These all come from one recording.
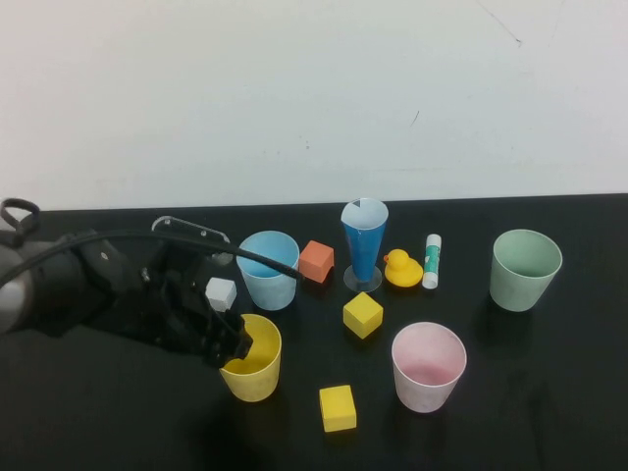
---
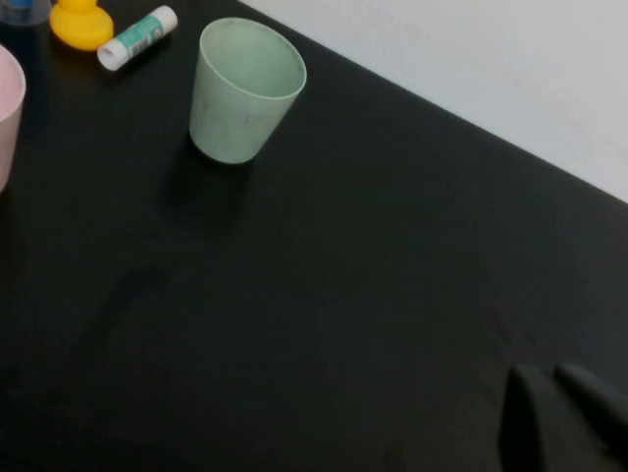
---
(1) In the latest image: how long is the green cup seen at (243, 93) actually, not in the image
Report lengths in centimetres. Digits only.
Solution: 12.2
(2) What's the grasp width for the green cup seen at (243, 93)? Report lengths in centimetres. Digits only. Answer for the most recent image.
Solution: 8.4
